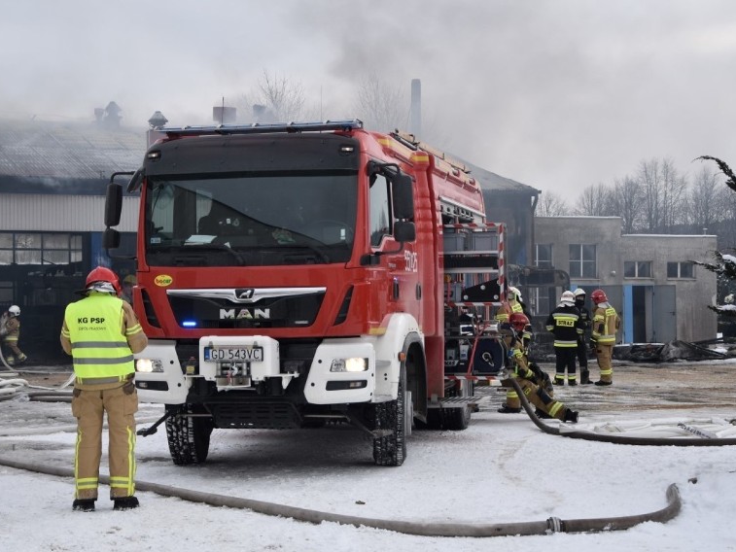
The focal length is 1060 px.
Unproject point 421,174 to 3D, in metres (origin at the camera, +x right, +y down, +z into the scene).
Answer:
(0.52, -0.98, 10.25)

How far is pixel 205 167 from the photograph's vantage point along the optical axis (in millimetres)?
8507

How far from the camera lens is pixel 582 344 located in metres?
17.7

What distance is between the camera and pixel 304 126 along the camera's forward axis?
28.3ft

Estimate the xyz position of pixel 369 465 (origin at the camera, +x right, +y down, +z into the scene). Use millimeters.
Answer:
(16, 1606, 8993)

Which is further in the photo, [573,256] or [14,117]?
[573,256]

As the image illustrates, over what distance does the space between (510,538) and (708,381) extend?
47.1 ft

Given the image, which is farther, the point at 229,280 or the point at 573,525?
the point at 229,280

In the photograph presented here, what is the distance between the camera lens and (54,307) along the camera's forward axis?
24341mm

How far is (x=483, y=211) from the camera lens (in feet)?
46.3

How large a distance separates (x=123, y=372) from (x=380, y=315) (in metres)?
2.22

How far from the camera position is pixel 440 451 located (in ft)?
32.0

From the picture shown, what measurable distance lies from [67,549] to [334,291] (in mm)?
3067

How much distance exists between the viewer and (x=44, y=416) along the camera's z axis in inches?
512

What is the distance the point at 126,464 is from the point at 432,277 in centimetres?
413

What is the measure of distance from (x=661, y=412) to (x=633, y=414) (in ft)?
1.42

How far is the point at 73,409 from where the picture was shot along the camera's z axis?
7.15 meters

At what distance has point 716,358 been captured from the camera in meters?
25.2

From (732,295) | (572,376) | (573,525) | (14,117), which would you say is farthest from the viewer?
(14,117)

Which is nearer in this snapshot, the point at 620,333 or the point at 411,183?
the point at 411,183

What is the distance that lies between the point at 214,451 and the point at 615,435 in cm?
375

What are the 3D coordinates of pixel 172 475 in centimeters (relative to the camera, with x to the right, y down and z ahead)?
(-156, 159, 843)

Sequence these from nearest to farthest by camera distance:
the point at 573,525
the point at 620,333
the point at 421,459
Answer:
the point at 573,525, the point at 421,459, the point at 620,333
